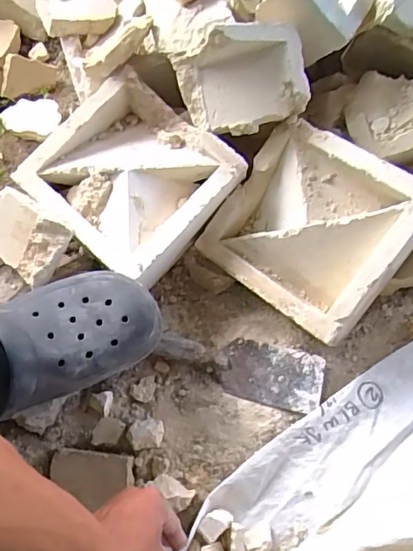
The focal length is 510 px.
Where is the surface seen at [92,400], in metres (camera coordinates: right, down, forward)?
(-0.132, 0.143, 0.581)

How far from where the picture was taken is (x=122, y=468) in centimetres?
55.1

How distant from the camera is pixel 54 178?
0.593 meters

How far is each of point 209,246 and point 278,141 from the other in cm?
14.9

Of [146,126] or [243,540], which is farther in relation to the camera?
[146,126]

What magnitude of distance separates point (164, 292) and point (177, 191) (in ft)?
0.430

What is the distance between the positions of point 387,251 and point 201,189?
211 millimetres

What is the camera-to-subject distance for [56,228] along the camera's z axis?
1.834ft

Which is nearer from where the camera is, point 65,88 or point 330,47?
point 330,47

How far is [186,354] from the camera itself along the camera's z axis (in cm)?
58.3

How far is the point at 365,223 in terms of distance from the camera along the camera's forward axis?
22.62 inches

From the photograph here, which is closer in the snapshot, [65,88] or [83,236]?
[83,236]

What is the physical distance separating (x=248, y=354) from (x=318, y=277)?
0.125 m

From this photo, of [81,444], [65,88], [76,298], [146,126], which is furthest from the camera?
[65,88]

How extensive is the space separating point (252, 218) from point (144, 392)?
0.826 feet

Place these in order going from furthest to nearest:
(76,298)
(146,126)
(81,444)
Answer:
(146,126) → (81,444) → (76,298)

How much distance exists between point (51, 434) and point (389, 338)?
422mm

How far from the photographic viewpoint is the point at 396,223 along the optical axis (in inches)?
22.06

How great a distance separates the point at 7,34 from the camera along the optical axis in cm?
79.1

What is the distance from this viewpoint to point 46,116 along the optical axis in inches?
27.86

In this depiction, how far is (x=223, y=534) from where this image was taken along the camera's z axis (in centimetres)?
53.9

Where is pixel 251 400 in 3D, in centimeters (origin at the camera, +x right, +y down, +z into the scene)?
(5.1, 14.4, 59.8)

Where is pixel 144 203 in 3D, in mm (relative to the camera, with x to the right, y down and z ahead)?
(-73, -85, 596)
